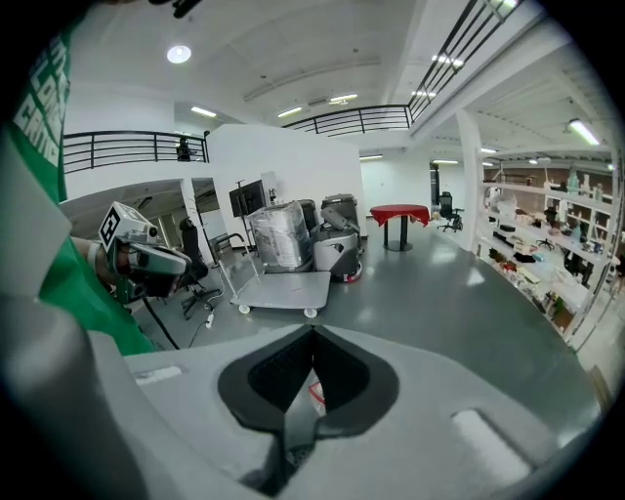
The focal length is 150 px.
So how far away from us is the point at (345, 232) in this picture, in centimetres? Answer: Somewhere near 163.1 centimetres.
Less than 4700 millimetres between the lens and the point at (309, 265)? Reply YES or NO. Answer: YES
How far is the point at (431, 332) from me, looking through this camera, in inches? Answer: Its depth is about 37.1 inches.
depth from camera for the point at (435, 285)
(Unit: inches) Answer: Approximately 56.4 inches.
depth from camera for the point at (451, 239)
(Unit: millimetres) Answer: About 2506 millimetres from the camera.
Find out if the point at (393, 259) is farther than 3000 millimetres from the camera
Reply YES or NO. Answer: NO
